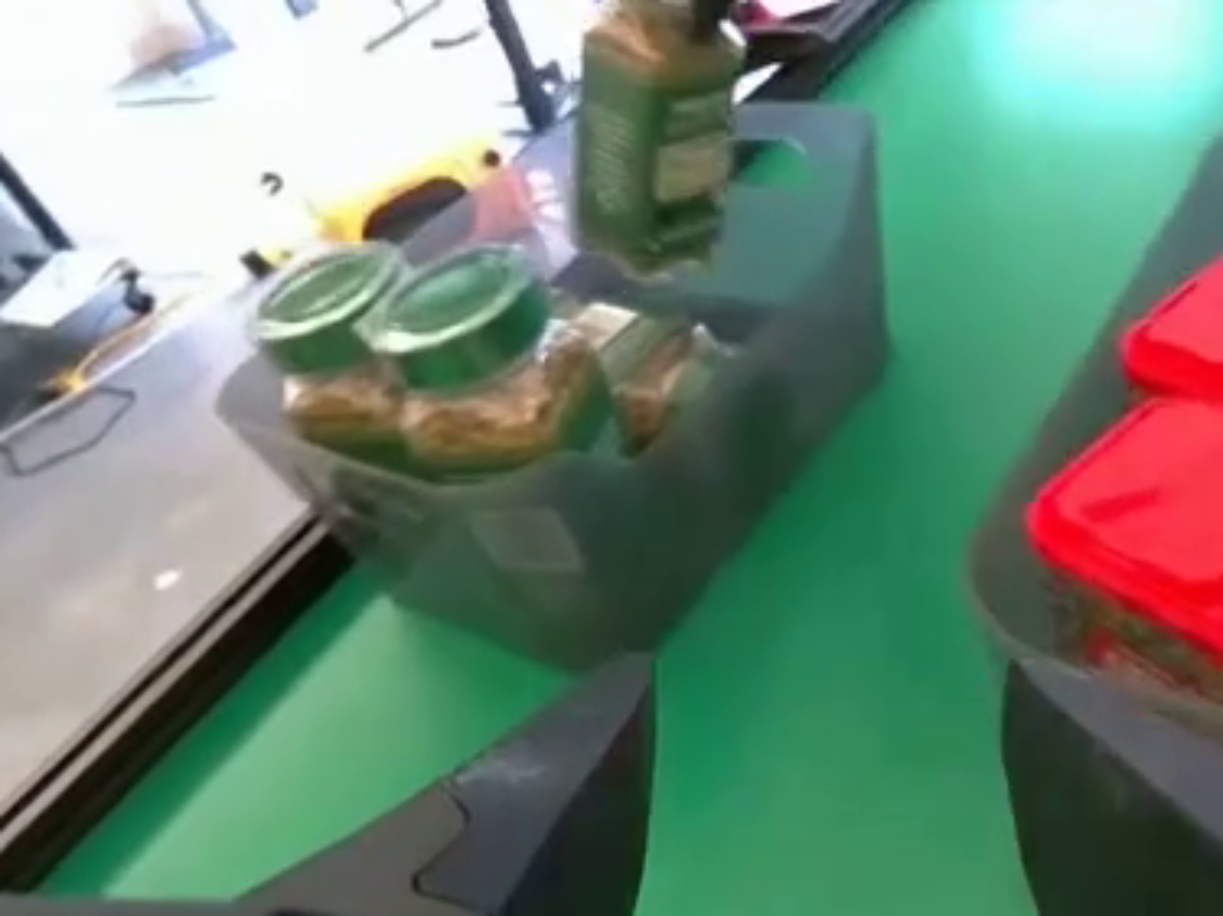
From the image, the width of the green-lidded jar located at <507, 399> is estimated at 1.9 inches.
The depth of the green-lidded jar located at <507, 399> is 10.6 inches.
